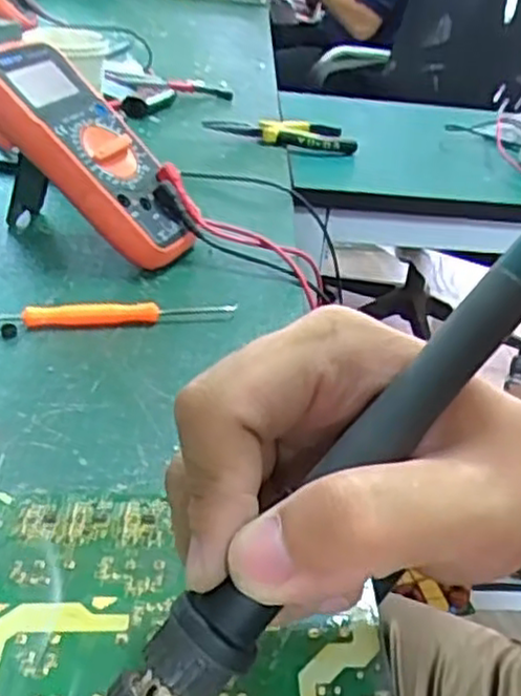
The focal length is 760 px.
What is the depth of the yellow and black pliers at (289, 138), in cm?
78.3
